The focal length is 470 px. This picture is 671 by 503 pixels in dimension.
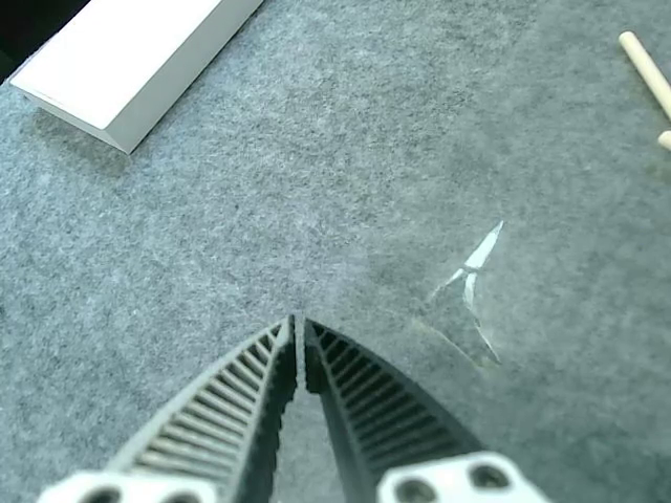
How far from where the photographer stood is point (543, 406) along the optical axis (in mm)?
154

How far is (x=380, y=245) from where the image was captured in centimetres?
19.6

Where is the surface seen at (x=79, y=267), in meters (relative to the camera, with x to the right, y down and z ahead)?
(-0.124, 0.008, 0.232)

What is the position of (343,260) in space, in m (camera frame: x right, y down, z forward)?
(0.004, 0.003, 0.197)

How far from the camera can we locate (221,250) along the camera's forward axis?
21.5 cm

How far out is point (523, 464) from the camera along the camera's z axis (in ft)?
0.488

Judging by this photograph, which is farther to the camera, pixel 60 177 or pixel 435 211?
pixel 60 177

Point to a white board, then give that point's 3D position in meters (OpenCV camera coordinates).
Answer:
(127, 63), at (-0.114, -0.104, 0.261)

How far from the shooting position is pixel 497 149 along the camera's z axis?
0.201 meters

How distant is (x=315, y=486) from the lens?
0.527 ft

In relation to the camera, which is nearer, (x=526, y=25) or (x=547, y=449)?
(x=547, y=449)

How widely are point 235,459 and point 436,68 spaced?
0.672 ft

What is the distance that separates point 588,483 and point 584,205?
0.318ft

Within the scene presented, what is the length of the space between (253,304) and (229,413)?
0.106m

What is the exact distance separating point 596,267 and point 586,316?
0.019 meters

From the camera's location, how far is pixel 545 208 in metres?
0.184

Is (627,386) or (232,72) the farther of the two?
(232,72)

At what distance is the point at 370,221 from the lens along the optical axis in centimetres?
20.2
